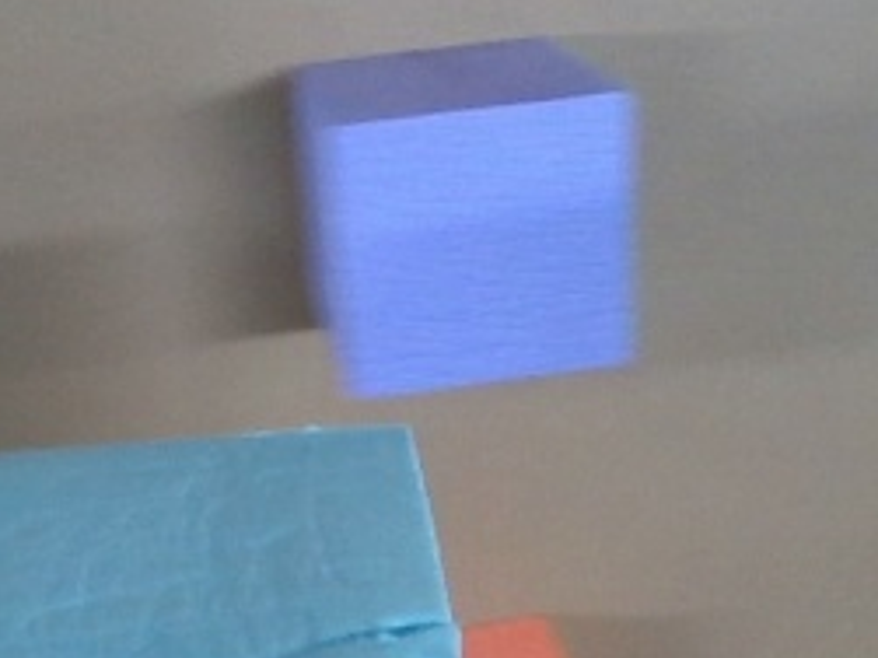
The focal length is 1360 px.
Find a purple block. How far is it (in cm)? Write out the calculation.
Pixel: (470, 173)
Edge pixels: (309, 233), (636, 197)
Size in pixels = √((636 - 309)² + (233 - 197)²) = 329 px
Actual size ≈ 6.6 cm
Depth = focal length × actual size / size in pixels = 1360 × 6.6 / 329 = 27.3 cm
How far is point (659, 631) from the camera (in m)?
0.385
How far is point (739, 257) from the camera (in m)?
0.346
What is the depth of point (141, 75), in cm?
31.6
